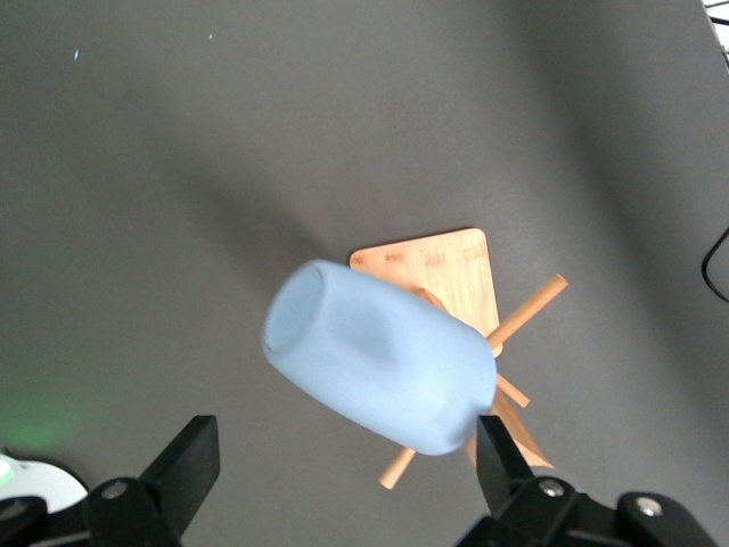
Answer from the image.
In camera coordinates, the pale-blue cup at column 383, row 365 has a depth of 7.7 inches.
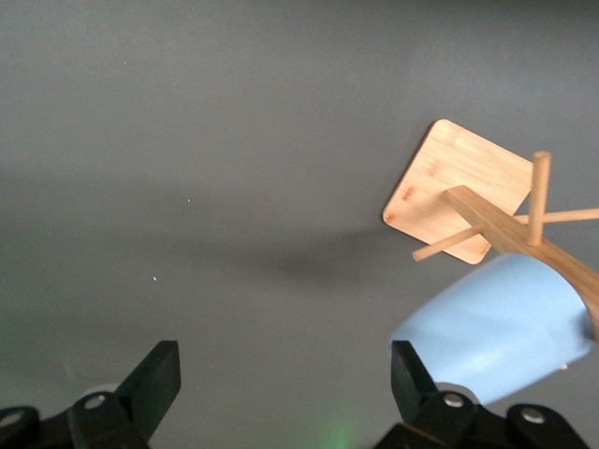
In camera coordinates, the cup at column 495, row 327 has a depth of 8.2 inches.
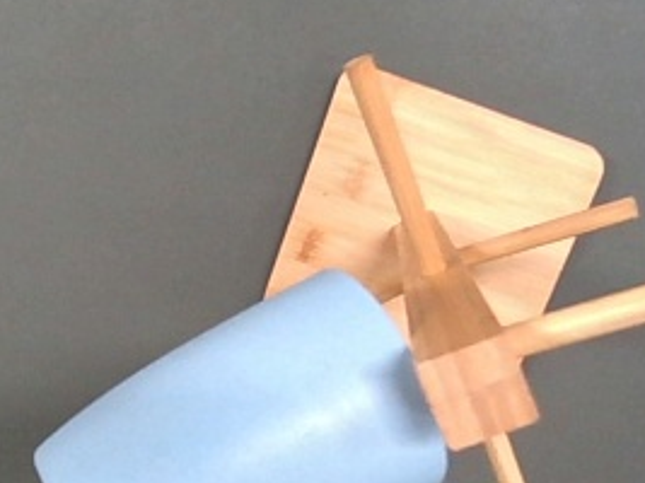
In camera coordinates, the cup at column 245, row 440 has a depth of 9.8 inches.
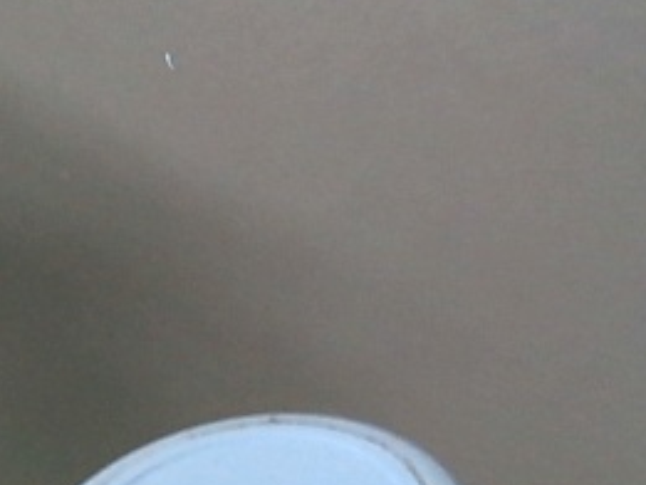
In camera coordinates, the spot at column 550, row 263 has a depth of 14.8 inches.
